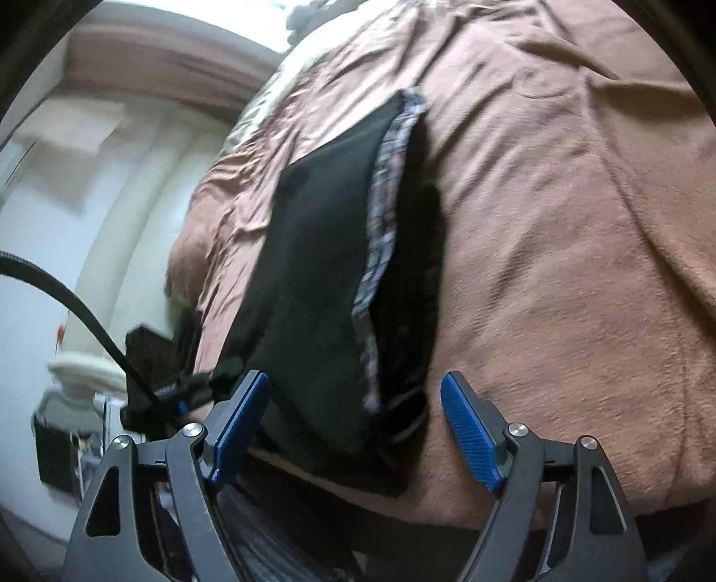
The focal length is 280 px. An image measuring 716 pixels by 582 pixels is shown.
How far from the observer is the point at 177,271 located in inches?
32.61

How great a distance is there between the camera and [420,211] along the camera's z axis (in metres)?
0.14

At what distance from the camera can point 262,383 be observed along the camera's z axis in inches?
4.31

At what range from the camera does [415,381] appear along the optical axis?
124mm

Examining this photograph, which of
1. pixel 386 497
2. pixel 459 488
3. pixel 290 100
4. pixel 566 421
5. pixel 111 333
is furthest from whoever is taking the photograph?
pixel 111 333

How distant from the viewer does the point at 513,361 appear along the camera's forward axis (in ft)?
0.30

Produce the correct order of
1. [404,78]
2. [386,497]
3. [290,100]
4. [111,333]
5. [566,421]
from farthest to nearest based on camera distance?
[111,333], [290,100], [404,78], [386,497], [566,421]

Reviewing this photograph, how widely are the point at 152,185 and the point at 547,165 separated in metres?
1.78

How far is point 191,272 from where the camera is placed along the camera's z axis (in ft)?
2.65

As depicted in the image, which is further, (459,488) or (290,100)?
(290,100)

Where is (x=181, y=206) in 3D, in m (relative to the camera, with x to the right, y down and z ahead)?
(-0.970, -0.564, 1.296)

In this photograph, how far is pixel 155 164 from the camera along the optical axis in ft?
4.04

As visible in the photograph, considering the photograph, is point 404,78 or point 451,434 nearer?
point 451,434

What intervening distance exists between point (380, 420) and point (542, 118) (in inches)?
6.66

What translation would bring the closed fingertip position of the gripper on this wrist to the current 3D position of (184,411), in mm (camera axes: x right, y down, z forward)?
(-150, 52, 74)

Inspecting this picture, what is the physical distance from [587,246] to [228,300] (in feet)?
1.54

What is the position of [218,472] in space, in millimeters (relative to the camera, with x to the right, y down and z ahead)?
(-37, 44, 61)

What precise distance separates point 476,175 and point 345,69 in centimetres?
42.9

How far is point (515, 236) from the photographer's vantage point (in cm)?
10.3

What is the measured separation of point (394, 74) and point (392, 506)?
411mm

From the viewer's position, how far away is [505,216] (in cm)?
10.9

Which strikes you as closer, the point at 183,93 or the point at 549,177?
the point at 549,177

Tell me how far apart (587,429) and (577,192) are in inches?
3.51

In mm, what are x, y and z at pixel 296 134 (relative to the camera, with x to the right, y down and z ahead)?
(-117, -336, 471)

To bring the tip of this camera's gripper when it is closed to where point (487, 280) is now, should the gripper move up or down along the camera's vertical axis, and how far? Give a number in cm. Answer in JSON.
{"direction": "up", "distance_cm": 4.8}

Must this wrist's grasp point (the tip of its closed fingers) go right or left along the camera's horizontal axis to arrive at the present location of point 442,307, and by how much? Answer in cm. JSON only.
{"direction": "right", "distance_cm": 3.9}

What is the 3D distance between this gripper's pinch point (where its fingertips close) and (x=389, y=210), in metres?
0.09
